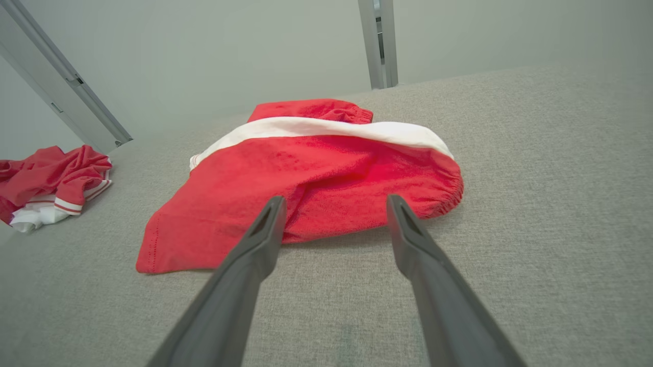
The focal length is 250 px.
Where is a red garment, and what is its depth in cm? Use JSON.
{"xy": [334, 110], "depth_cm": 27.2}
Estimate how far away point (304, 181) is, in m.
0.191
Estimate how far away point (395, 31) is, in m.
0.626
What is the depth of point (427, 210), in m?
0.172
